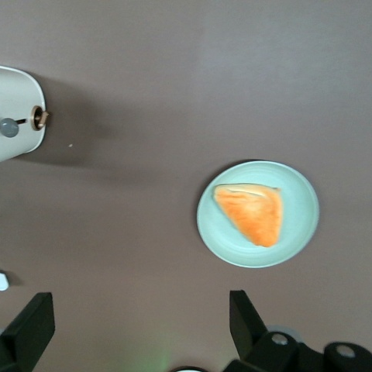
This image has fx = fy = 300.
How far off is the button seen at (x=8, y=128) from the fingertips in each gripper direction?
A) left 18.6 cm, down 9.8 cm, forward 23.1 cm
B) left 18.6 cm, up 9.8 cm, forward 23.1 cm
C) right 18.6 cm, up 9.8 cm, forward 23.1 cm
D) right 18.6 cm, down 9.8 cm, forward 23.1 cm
B
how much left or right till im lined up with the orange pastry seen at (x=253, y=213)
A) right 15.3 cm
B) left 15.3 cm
A
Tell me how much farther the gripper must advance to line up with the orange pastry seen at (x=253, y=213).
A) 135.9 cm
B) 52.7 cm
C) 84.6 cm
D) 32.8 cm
D
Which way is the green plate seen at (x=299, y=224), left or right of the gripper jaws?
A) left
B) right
B
